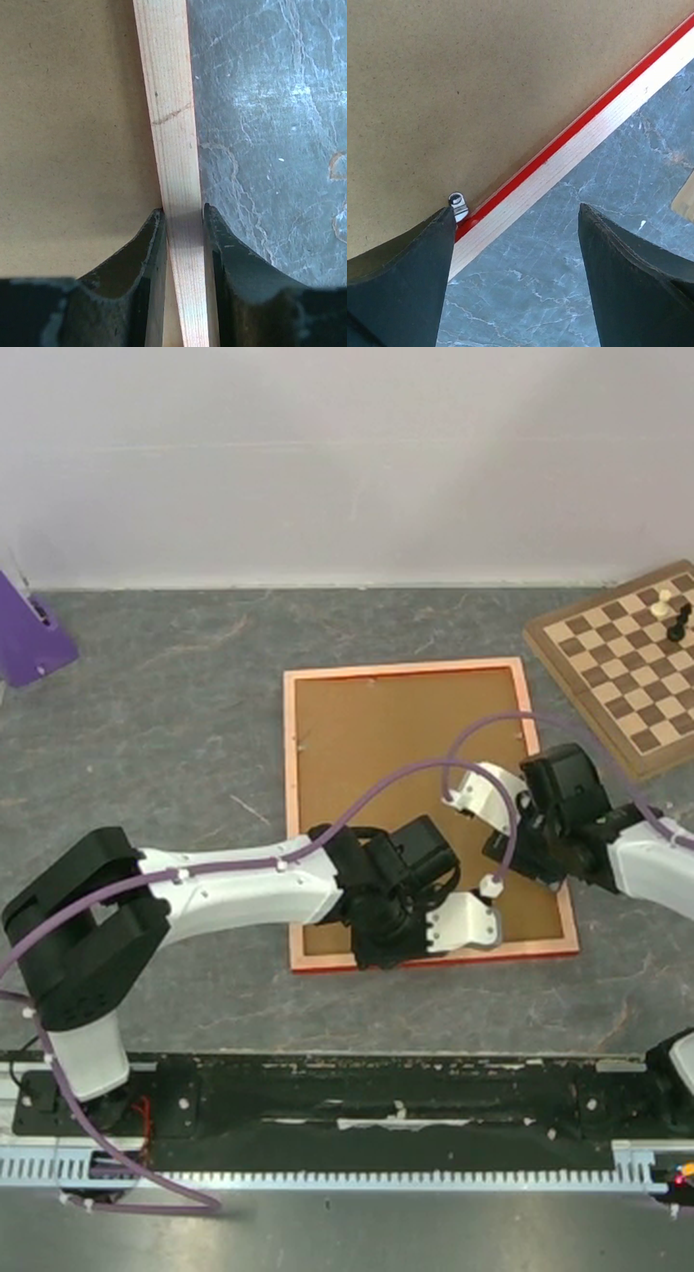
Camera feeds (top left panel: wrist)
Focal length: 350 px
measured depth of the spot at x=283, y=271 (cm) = 18.0
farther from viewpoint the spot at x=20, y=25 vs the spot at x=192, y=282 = spot at x=192, y=282
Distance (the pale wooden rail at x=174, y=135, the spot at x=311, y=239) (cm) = 9.3
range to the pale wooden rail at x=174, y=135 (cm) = 12.5
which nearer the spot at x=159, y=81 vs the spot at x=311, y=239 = spot at x=159, y=81
